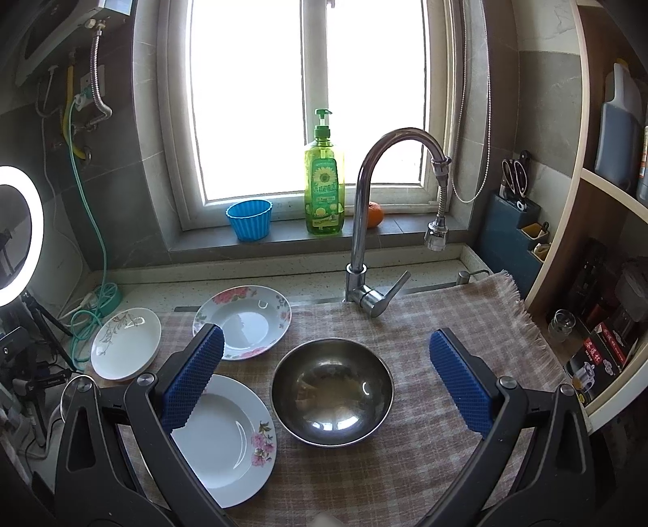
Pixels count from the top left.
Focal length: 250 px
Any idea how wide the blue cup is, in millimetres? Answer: 97mm
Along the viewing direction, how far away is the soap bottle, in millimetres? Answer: 514mm
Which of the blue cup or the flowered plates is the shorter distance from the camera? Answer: the flowered plates
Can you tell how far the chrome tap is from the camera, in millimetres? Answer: 393mm
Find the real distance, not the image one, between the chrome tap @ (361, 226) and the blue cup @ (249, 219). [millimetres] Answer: 266mm
